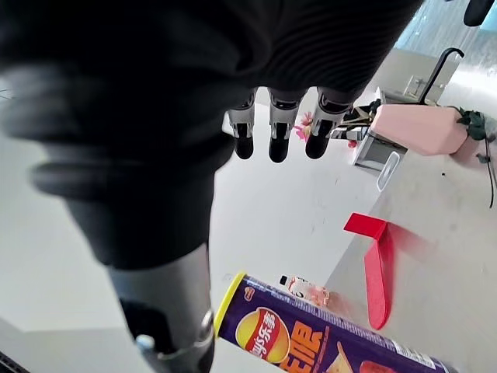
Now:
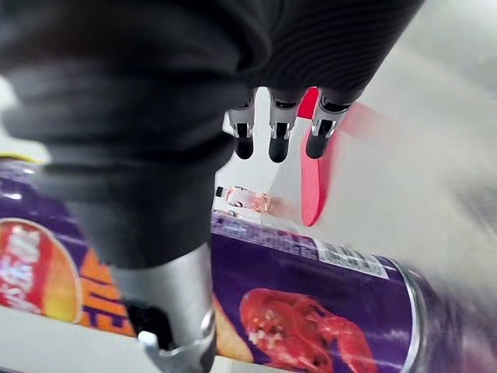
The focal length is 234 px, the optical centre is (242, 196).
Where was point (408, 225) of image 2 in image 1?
[449, 341]
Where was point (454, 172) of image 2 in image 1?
[471, 314]
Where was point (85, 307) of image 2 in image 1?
[288, 354]
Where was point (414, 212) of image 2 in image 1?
[452, 333]
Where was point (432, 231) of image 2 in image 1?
[461, 346]
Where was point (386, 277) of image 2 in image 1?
[434, 368]
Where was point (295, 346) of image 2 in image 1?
out of view
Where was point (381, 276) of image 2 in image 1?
[431, 368]
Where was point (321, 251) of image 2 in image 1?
[397, 348]
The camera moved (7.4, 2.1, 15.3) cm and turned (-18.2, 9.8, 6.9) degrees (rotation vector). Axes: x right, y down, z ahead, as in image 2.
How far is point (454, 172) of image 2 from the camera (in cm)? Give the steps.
Same point in image 1: (471, 314)
Lens distortion: small
Without the rotation = (471, 314) rotated by (18.2, -9.8, -6.9) degrees = (396, 202)
Shift in x = 396 − 454 = -58 px
Pixels from centre = 396 − 242 = 154 px
Depth = (focal length × move right − pixels from centre × move ahead) ÷ shift = (234 × 7.4 − 154 × 15.3) ÷ (-58) = (1731.6 − 2356.2) ÷ (-58) = -624.6 ÷ (-58) = 10.8 cm
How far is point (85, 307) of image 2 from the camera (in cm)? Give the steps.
Same point in image 1: (288, 354)
Lens distortion: small
Without the rotation = (288, 354) rotated by (18.2, -9.8, -6.9) degrees = (255, 257)
Shift in x = 255 − 85 = 170 px
Pixels from centre = 255 − 242 = 13 px
Depth = (focal length × move right − pixels from centre × move ahead) ÷ shift = (234 × 7.4 − 13 × 15.3) ÷ 170 = (1731.6 − 198.9) ÷ 170 = 1532.7 ÷ 170 = 9.0 cm
